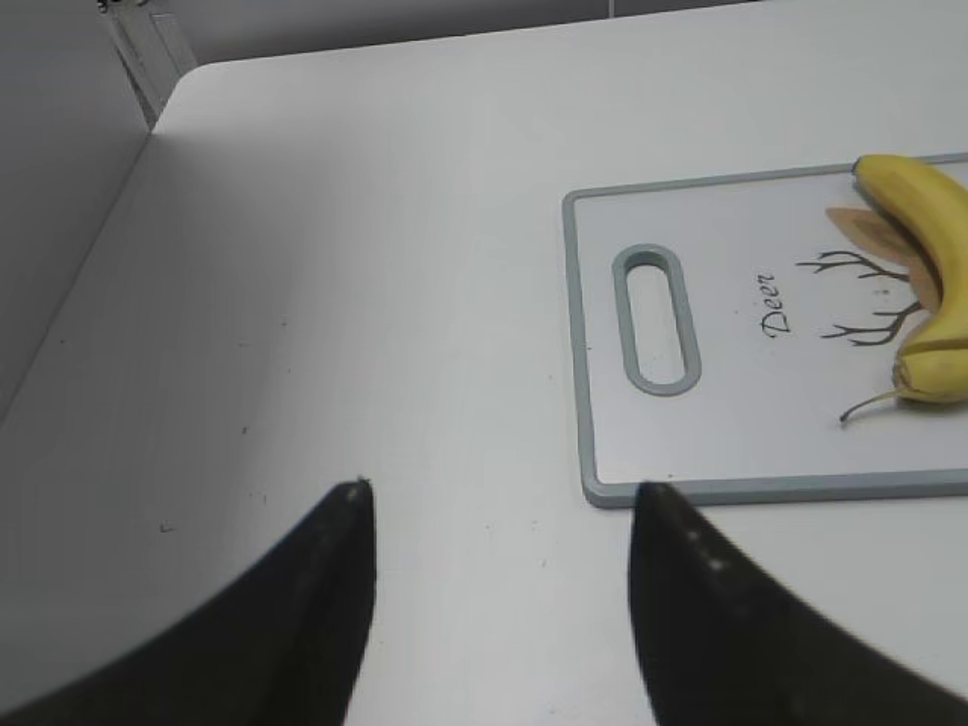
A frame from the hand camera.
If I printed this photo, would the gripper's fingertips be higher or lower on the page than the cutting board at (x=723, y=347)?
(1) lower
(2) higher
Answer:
1
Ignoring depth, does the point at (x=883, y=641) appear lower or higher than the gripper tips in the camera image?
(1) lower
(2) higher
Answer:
1
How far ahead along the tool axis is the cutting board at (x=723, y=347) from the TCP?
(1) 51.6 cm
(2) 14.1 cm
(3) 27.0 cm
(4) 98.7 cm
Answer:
3
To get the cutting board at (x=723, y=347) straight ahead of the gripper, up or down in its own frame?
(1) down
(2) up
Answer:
1
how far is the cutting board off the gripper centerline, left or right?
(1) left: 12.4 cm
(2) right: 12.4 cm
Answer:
2
